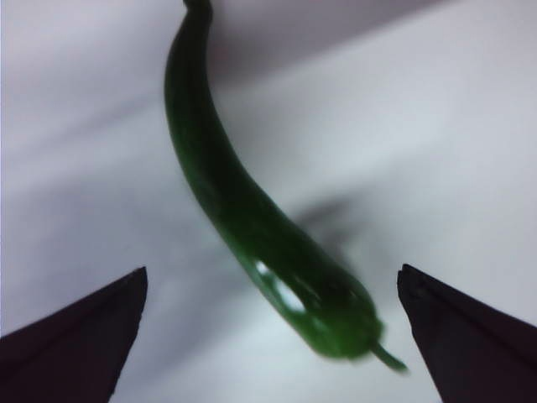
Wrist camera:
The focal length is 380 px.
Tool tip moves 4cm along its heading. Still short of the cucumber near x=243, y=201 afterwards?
No
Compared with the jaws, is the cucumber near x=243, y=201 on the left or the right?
left
